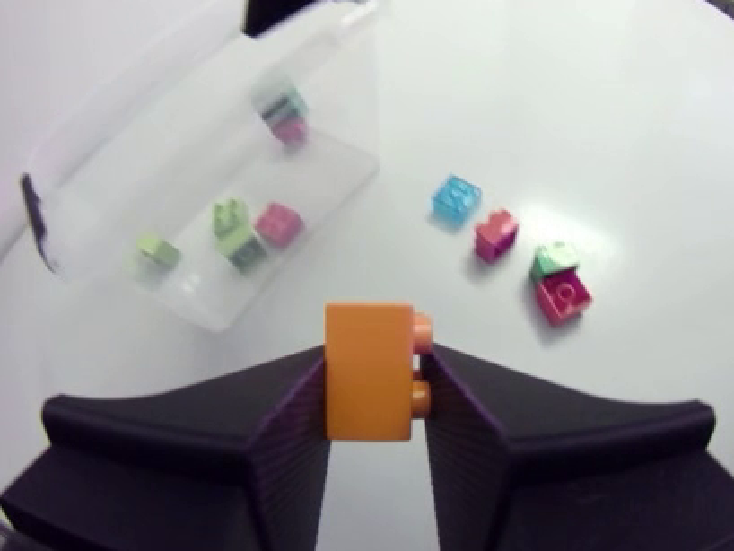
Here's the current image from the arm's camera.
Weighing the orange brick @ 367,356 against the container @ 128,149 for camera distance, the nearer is the orange brick.
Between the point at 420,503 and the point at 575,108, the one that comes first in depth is the point at 420,503.
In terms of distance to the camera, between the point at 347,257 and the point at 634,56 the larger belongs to the point at 634,56.
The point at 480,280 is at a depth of 31.4cm.
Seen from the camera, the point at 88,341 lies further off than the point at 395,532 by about 12.1cm.
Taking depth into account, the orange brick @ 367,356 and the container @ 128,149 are 33.4cm apart.
